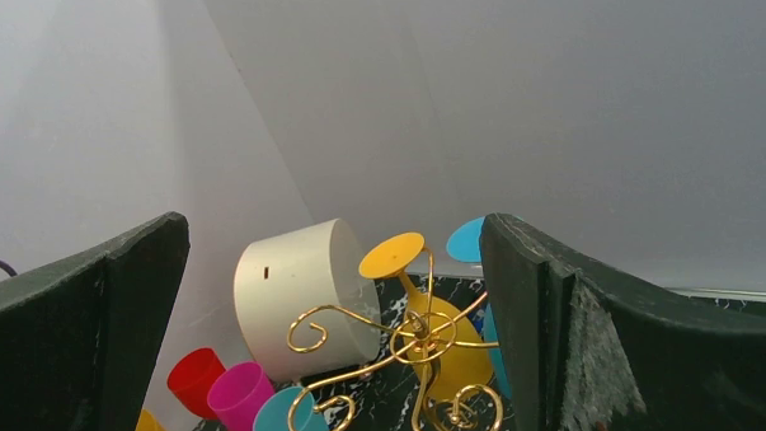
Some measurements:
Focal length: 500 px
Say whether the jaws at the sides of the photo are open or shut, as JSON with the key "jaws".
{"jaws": "open"}
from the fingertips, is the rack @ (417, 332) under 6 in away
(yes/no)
no
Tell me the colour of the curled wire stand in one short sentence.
The curled wire stand is gold.
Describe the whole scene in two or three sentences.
Two dark gripper jaws frame a gold wire stand with curled ends, which has yellow and blue stemmed pieces on it. To its left are a large white rounded object and a row of small cups in red, pink and light blue. Everything sits on a dark speckled surface in front of a plain grey-white backdrop.
